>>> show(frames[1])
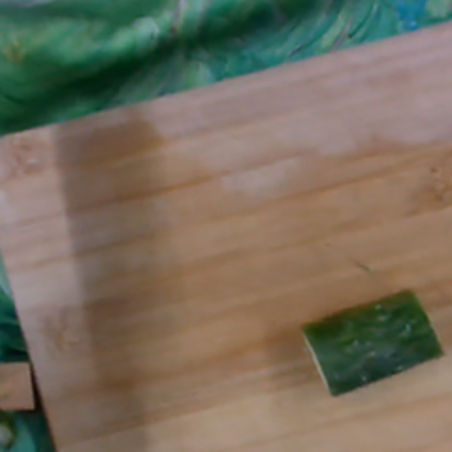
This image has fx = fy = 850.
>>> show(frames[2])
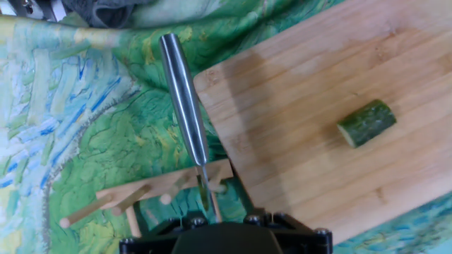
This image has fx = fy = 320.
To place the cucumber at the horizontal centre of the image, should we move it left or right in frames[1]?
Left.

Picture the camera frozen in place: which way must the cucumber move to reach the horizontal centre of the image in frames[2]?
Left.

